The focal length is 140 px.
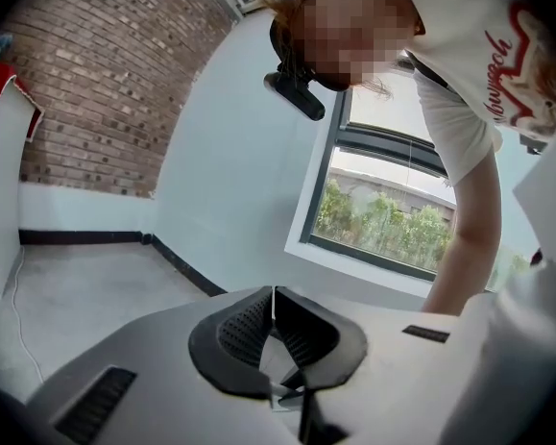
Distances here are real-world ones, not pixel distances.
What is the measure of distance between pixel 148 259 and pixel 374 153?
1.502 m

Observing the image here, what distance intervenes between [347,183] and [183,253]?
40.36 inches

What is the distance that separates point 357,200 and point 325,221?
0.728 ft

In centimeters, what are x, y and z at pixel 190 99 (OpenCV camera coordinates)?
(-69.8, -98.4, 81.7)

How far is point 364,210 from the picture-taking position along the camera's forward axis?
2.418ft

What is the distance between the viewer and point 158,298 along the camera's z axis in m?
0.494

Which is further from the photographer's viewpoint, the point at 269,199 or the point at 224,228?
the point at 224,228

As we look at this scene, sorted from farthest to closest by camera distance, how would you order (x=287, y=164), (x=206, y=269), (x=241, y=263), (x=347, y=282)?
1. (x=206, y=269)
2. (x=241, y=263)
3. (x=287, y=164)
4. (x=347, y=282)

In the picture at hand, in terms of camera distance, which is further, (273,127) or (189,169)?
(189,169)

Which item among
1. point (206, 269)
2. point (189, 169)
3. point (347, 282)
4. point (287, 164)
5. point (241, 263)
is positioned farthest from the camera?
point (189, 169)

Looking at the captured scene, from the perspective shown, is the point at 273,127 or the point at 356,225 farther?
the point at 356,225

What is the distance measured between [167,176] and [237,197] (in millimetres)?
704

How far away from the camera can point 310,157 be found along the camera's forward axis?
0.484 meters

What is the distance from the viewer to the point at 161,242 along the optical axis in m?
0.830

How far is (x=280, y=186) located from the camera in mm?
525

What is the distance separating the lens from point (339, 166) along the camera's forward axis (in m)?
0.785

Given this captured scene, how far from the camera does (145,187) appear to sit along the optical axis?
0.835 metres

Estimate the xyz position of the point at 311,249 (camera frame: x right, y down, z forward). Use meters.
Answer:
(0.159, 0.128, 0.673)

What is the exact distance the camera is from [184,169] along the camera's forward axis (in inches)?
30.13

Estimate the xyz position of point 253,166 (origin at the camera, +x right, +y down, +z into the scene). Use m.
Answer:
(-0.104, -0.234, 0.574)

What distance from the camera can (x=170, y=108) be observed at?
2.479 feet

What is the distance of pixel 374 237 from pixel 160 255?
134.5cm

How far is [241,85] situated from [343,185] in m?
0.844
